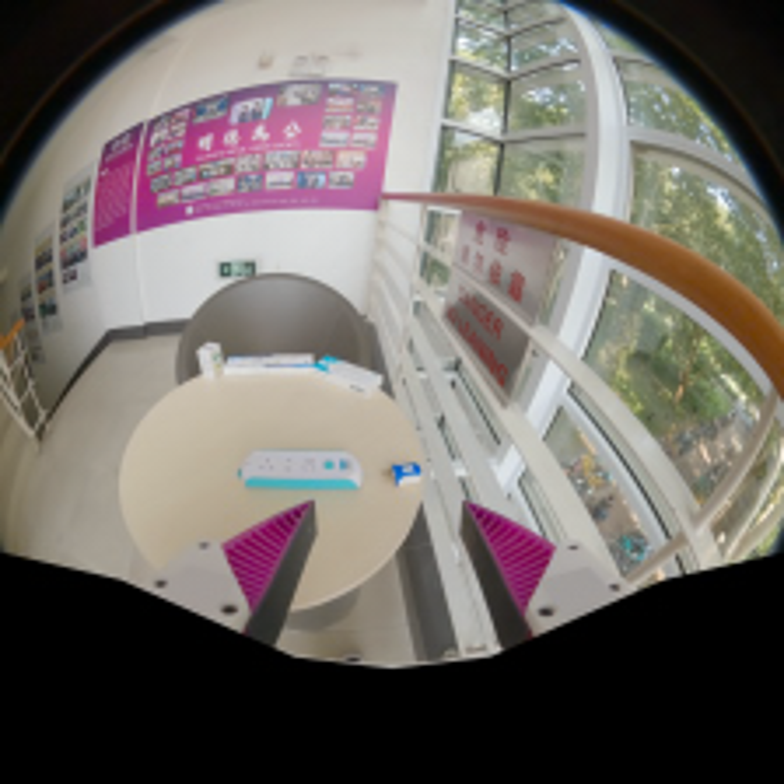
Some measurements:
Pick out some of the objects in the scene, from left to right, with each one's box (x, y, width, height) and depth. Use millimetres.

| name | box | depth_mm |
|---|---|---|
| gray chair | [175, 273, 199, 112] | 1222 |
| small white bottle | [196, 343, 28, 35] | 623 |
| long white box | [224, 354, 91, 20] | 705 |
| white power strip | [238, 452, 122, 38] | 435 |
| long white box | [315, 357, 67, 39] | 692 |
| small blue box | [392, 462, 28, 24] | 483 |
| red and white sign | [444, 273, 84, 129] | 558 |
| red and white sign | [455, 214, 101, 108] | 484 |

